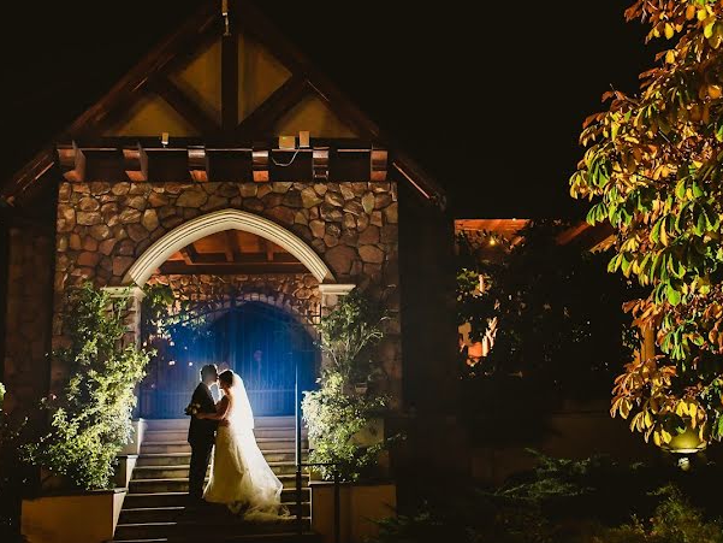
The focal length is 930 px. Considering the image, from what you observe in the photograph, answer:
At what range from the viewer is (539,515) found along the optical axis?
8790 mm

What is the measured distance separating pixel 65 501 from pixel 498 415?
225 inches

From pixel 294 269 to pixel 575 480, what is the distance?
8164mm

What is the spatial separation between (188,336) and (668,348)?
12581 millimetres

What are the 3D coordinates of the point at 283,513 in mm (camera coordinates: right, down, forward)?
(-920, 2864, 11265)

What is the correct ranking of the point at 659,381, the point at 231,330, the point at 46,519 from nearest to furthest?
the point at 659,381, the point at 46,519, the point at 231,330

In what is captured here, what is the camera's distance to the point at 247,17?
464 inches

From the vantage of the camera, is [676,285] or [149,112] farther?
[149,112]

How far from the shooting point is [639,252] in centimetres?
516

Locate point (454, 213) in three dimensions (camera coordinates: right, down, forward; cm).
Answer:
(143, -89, 1430)

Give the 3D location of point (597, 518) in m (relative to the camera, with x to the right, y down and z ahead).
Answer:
(2.29, 2.40, 9.04)

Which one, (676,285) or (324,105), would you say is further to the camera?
(324,105)

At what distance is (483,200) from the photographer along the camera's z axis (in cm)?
1620

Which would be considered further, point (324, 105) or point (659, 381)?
point (324, 105)

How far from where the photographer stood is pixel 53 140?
11.8m

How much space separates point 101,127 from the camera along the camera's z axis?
39.1ft

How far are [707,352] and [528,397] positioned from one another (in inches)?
316

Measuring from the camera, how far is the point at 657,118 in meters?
4.61

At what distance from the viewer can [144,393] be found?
16113 millimetres

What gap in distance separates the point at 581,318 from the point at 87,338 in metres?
7.13

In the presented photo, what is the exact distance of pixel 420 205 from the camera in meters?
12.8

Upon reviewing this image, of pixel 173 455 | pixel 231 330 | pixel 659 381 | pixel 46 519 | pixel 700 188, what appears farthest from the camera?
pixel 231 330

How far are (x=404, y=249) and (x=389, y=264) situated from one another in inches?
28.7
